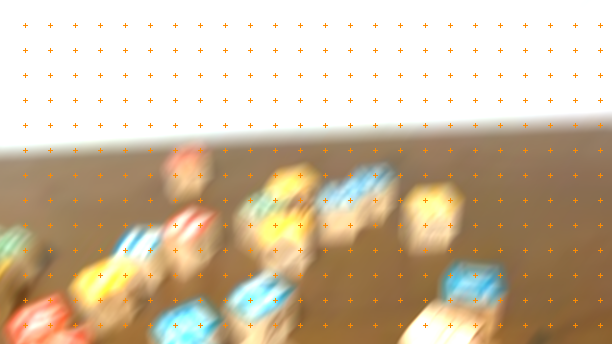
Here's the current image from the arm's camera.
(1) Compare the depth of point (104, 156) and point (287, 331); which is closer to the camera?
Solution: Point (287, 331)
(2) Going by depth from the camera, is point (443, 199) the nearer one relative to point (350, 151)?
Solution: Yes
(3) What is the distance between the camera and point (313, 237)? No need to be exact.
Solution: 45 cm
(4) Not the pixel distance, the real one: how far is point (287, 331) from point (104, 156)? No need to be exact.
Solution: 35 cm
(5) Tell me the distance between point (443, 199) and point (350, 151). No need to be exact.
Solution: 17 cm
